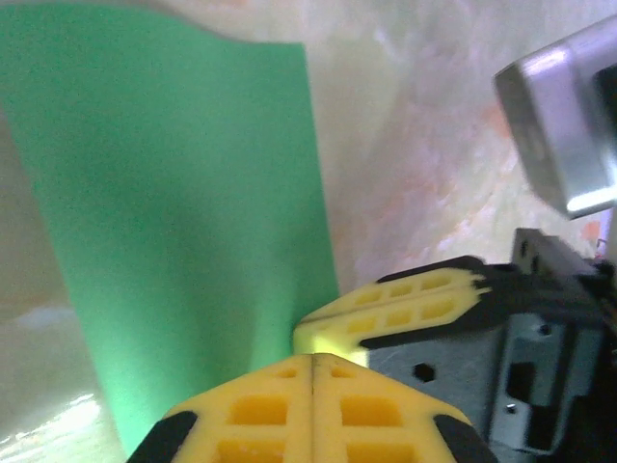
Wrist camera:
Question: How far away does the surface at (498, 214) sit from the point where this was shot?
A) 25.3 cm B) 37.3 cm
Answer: A) 25.3 cm

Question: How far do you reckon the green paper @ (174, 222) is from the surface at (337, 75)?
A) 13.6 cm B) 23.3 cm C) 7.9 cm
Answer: C) 7.9 cm

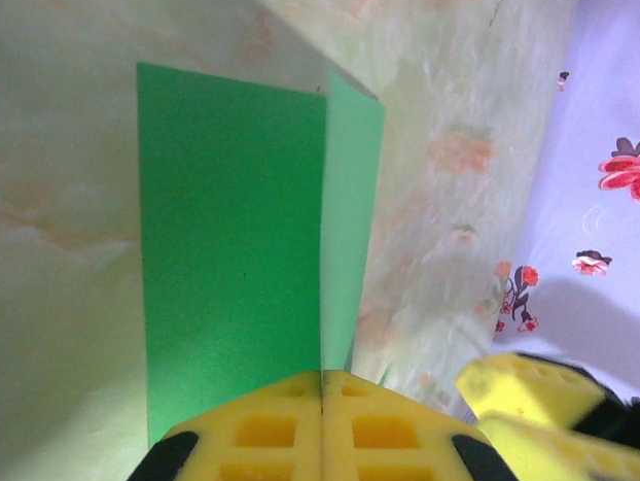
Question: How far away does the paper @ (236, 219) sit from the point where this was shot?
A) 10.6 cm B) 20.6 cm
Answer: A) 10.6 cm

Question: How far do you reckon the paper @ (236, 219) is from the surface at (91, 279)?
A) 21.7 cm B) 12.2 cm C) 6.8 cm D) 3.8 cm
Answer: D) 3.8 cm

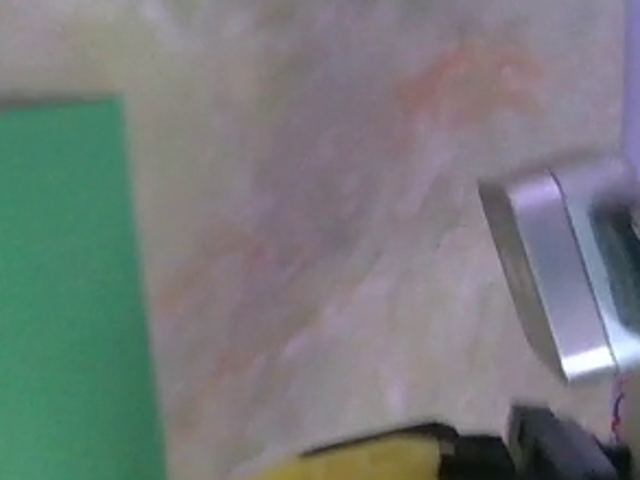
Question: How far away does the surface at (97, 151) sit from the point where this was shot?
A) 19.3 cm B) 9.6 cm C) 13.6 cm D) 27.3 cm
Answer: A) 19.3 cm

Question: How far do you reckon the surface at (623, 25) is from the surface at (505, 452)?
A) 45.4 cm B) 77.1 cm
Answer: A) 45.4 cm

